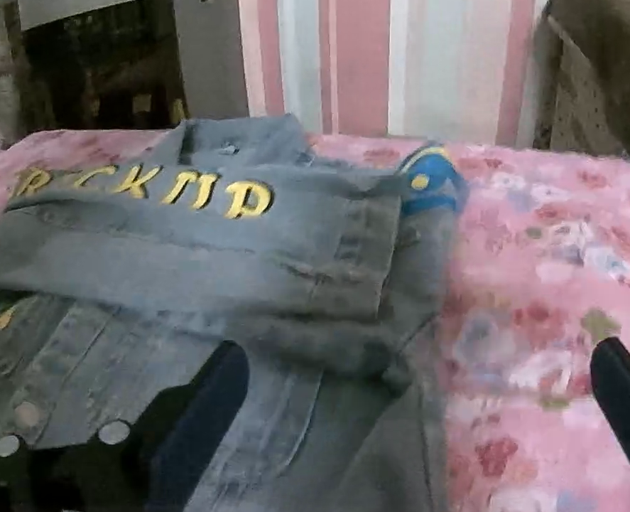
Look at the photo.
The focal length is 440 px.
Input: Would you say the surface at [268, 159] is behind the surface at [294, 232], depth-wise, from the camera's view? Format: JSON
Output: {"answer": true}
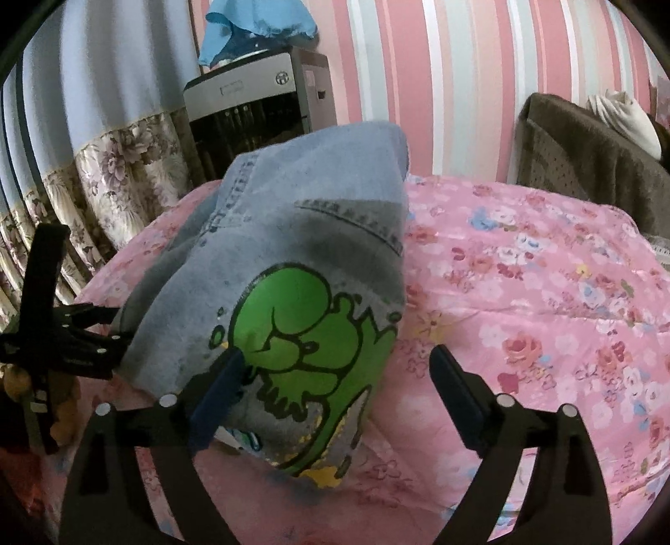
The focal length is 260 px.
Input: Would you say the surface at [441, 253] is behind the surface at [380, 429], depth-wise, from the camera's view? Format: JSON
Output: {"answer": true}
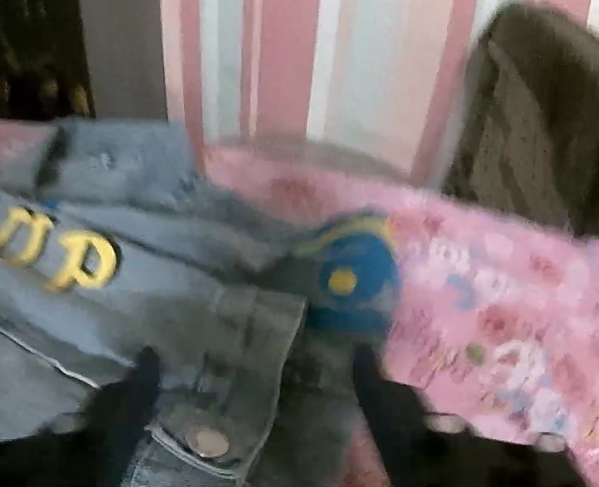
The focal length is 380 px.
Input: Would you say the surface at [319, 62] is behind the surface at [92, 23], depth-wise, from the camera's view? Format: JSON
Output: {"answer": true}
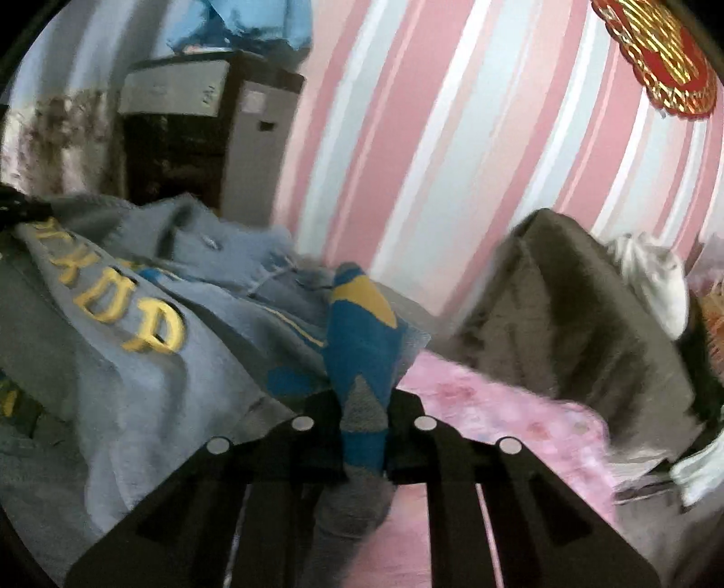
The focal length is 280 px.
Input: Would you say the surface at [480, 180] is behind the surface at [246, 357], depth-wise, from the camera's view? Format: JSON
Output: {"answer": true}
